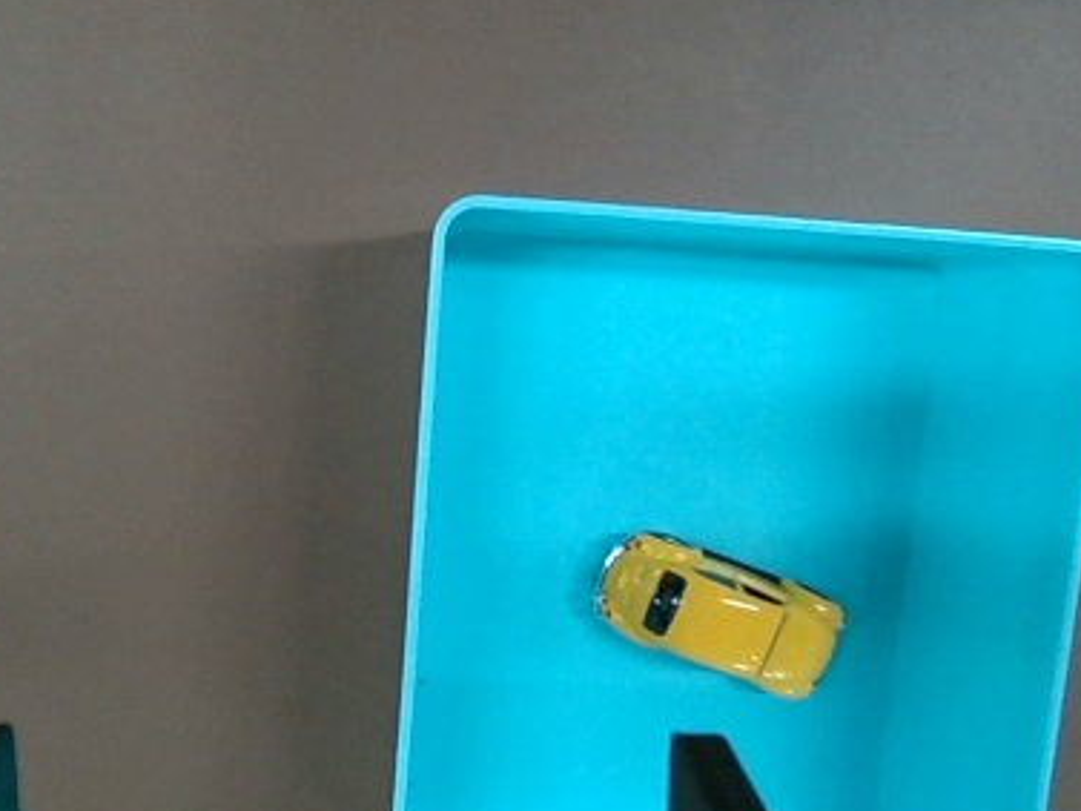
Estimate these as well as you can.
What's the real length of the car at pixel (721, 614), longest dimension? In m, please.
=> 0.102 m.
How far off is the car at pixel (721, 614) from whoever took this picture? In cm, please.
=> 46.5 cm.
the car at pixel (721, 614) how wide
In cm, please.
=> 4.5 cm.
